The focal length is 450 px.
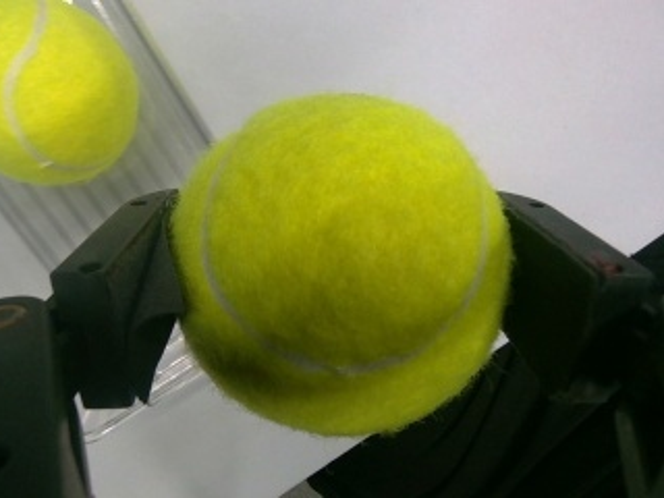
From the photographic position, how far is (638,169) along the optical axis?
0.959 ft

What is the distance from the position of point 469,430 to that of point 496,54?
261mm

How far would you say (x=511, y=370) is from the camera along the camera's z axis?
0.34m

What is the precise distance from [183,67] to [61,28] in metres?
0.08

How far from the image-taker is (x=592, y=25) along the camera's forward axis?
0.862ft

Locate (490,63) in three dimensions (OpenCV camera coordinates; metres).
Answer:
(0.087, -0.102, 0.250)

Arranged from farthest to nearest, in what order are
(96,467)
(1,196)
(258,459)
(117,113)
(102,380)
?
(258,459)
(96,467)
(1,196)
(117,113)
(102,380)

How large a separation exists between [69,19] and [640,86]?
30.6 centimetres

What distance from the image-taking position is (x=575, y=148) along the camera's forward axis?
276mm

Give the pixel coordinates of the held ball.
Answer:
(339,258)

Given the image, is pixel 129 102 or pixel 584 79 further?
pixel 584 79

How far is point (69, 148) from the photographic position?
150 millimetres

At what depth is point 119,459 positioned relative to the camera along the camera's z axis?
0.23 metres

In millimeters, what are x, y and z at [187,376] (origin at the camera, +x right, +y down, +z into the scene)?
(-77, 68, 237)

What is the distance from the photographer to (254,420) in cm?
25.3

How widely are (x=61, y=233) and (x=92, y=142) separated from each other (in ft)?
0.24

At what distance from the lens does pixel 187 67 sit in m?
0.21

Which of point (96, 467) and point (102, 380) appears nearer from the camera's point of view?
point (102, 380)
